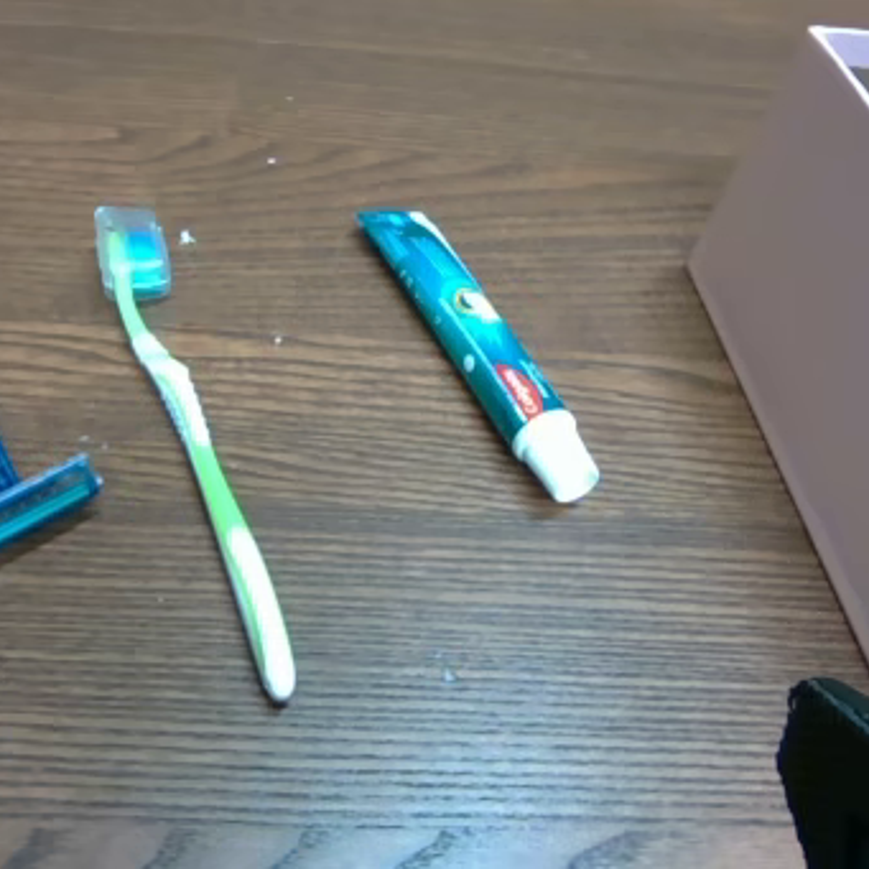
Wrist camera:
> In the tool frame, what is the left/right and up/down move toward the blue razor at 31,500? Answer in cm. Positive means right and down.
(-9.8, 5.1)
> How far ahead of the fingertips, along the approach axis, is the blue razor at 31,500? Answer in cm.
12.6
